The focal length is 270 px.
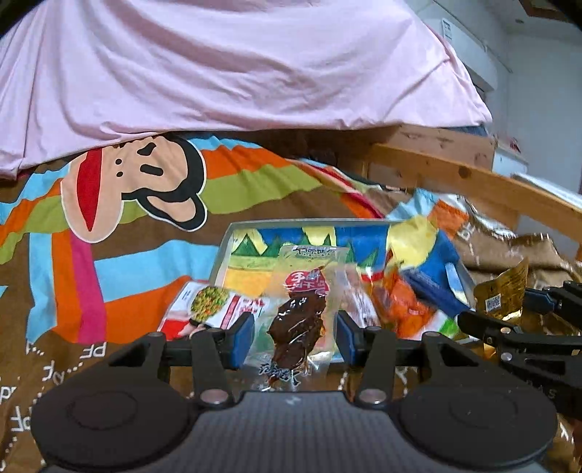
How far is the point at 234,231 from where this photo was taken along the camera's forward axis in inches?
17.22

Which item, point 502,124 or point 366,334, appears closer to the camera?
point 366,334

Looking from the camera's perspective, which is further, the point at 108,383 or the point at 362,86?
the point at 362,86

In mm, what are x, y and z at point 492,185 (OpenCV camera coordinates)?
(382, -129, 404)

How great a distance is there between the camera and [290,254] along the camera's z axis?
1.390 ft

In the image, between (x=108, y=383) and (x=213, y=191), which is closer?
(x=108, y=383)

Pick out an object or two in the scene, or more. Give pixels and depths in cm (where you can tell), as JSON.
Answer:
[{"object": "shallow metal tray", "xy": [309, 221], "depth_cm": 43.9}, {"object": "orange pack", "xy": [400, 302], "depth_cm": 28.5}, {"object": "pink sheet", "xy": [232, 73], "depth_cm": 50.4}, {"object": "brown blanket", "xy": [120, 226], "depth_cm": 35.6}, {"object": "clear packet", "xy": [303, 309]}, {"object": "blue pack", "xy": [432, 287], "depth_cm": 33.0}]

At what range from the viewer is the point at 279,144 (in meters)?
0.715

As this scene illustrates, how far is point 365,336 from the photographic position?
110mm

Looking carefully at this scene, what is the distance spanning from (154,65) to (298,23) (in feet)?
1.187

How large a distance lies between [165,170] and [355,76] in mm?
496

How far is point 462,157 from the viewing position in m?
0.479

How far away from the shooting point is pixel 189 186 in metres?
0.446

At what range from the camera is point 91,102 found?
1.418ft

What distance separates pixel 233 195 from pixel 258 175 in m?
0.066

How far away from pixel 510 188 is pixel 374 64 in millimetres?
450

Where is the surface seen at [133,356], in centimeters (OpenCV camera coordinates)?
(-5.6, 3.6, 7.6)

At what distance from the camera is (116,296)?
0.305 metres
